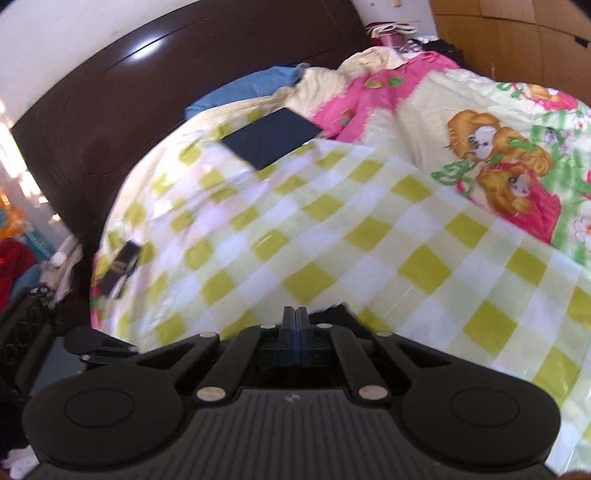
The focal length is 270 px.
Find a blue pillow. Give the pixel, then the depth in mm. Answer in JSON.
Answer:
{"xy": [251, 88], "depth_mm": 720}

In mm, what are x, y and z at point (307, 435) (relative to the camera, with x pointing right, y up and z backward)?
(3, -38, -45)

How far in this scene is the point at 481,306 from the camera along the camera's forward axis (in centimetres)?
25.7

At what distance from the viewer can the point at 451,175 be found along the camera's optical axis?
1.435 feet

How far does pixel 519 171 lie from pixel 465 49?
1727 millimetres

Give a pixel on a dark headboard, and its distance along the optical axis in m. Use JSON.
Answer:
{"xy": [110, 92], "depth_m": 0.669}

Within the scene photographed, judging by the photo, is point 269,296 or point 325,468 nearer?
point 325,468

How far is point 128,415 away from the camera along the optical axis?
0.043m

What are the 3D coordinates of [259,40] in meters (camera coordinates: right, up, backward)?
(-0.130, 0.779, -0.823)

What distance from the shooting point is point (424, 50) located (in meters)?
0.867

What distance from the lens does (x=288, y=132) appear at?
69.4cm

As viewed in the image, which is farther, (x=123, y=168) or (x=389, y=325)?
(x=123, y=168)

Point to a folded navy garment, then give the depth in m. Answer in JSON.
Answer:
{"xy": [271, 138], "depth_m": 0.678}

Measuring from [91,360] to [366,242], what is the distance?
1.176 feet

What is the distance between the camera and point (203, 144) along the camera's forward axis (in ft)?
2.133

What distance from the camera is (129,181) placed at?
686mm

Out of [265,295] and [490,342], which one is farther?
[265,295]

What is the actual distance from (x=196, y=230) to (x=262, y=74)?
22.81 inches

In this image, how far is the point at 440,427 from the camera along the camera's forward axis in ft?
0.139

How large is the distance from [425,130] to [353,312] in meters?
0.490
